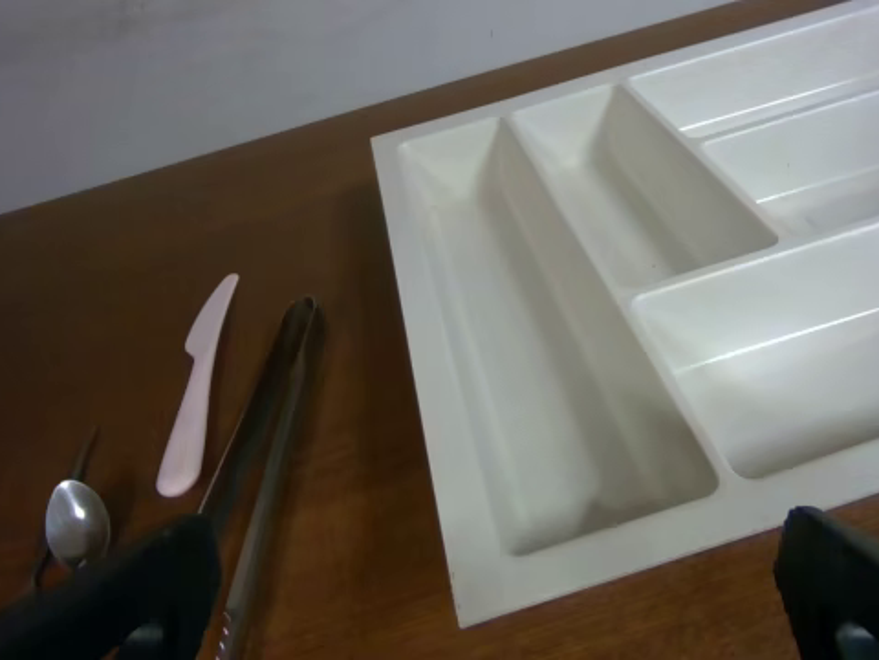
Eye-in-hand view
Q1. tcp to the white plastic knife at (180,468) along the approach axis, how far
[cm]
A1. 16.1 centimeters.

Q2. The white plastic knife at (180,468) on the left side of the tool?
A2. Yes.

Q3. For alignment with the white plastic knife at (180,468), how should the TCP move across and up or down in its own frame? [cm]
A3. 15.9 centimeters to the left / 11.7 centimeters down.

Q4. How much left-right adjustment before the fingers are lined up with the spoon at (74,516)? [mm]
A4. 189 millimeters to the left.

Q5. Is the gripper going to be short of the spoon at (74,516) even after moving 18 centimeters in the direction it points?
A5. No.

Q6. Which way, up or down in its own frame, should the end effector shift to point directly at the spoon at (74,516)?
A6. Down.

